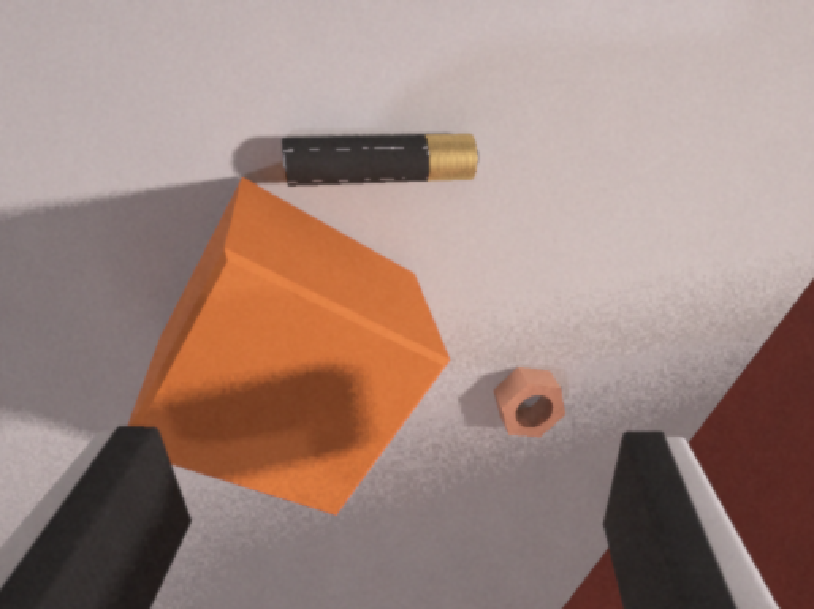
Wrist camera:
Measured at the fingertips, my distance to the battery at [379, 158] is 0.08 m.
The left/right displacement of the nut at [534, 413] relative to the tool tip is 0.03 m to the right.
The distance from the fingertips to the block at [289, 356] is 0.03 m.
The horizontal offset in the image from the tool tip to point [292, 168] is 0.03 m to the left.
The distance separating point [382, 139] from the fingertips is 0.08 m.
